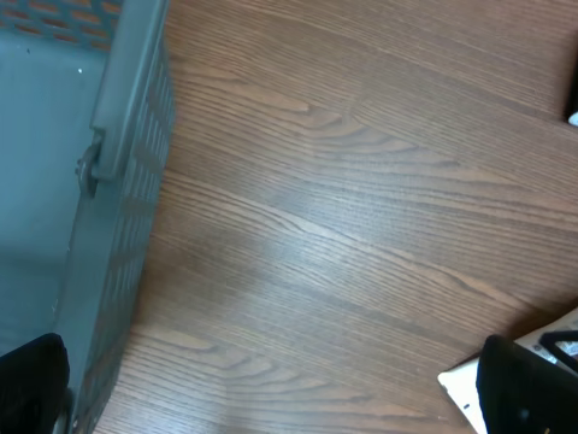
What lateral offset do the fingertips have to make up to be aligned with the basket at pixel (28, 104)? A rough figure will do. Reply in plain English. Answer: I'd say 25 centimetres left.
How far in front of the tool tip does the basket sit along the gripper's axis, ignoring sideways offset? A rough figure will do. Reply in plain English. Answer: Estimated 34 centimetres.
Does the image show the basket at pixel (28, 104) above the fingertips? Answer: Yes.
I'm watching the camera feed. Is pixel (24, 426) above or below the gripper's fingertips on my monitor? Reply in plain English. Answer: In the frame, pixel (24, 426) is below the gripper's fingertips.
